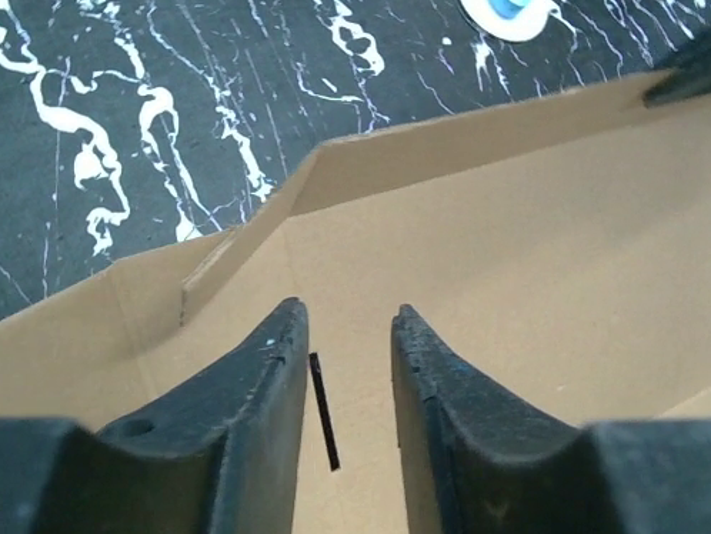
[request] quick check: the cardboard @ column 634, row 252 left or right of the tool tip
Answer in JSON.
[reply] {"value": "right"}
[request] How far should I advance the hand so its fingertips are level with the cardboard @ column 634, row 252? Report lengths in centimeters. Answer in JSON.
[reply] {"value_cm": 11.8}
